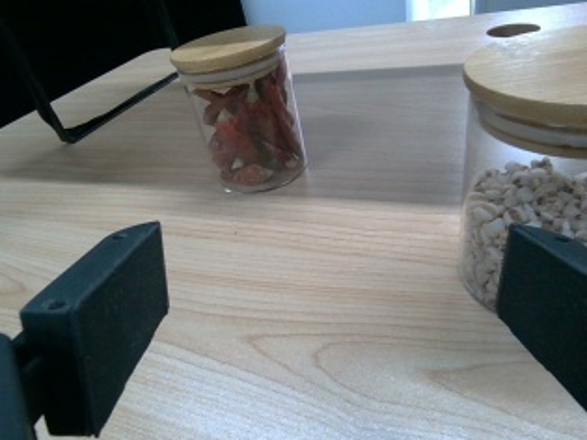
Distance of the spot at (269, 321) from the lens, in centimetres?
About 17.4 centimetres.
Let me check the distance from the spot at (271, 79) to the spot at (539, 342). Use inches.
They're about 7.6 inches apart.
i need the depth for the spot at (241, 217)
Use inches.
Close to 9.6 inches.
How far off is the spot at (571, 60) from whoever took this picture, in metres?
About 0.118 metres.
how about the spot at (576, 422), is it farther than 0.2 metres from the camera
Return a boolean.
false
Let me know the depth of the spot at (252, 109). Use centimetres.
23.4 centimetres or so.
